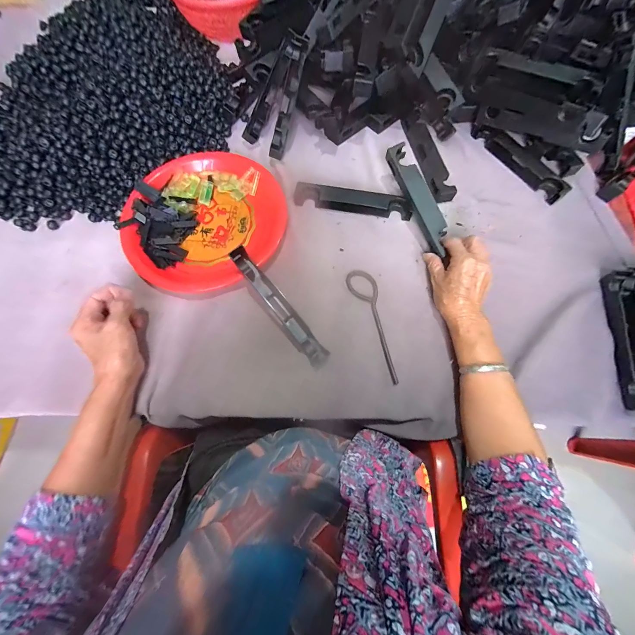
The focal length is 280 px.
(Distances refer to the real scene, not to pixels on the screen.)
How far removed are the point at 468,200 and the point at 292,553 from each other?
54.5cm

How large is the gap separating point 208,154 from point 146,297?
278mm

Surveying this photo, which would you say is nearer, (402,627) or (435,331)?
(402,627)

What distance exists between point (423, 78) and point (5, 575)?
0.847m

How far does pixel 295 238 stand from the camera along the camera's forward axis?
1.537 ft

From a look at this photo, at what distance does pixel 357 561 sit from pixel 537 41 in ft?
2.506

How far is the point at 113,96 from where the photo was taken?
48.5cm

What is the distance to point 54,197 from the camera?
487mm

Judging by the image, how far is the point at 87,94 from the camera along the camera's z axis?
0.479 meters

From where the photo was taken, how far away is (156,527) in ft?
1.076

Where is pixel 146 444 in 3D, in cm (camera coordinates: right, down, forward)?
(-24.2, 18.0, 40.4)

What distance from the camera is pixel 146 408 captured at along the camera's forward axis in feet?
1.274

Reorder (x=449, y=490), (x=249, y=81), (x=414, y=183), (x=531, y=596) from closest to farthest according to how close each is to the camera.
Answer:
1. (x=531, y=596)
2. (x=449, y=490)
3. (x=414, y=183)
4. (x=249, y=81)

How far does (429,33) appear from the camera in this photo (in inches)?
18.09

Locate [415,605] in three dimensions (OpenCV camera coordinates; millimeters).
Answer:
(65, 191, 189)

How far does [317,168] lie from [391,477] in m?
0.521

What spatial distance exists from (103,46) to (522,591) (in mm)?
980

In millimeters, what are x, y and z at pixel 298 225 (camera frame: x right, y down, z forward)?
(-32, -155, 478)

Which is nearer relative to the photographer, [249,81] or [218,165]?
[218,165]

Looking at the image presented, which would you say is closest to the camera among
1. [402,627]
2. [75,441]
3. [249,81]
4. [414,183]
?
[402,627]

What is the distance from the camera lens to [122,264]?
0.481 metres

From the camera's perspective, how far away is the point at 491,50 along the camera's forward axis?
1.604ft
